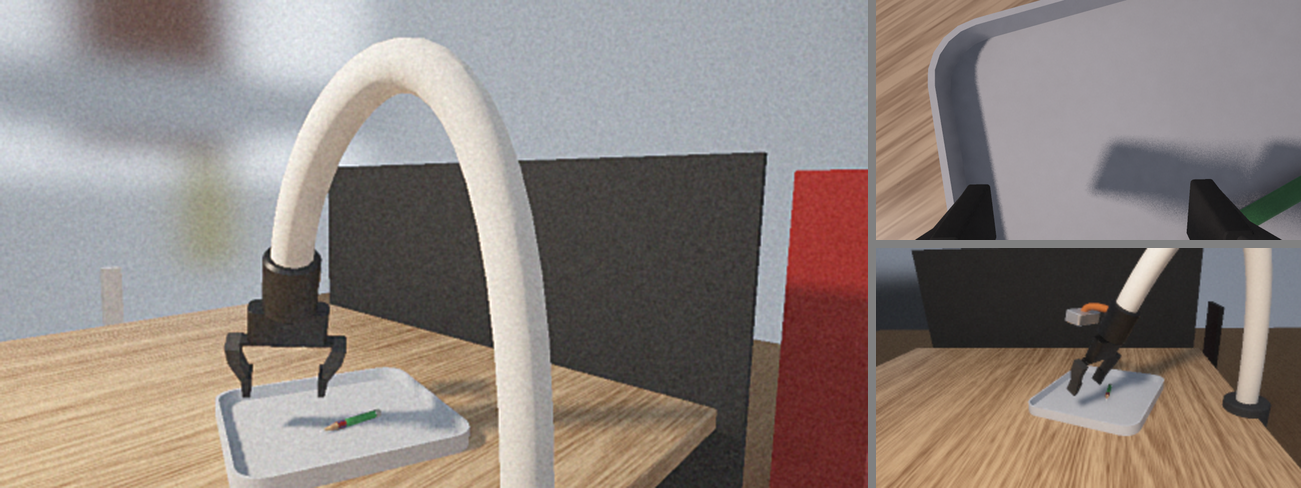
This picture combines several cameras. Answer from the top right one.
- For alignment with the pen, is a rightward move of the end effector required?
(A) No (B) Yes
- B
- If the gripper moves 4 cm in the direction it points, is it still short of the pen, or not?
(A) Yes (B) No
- B
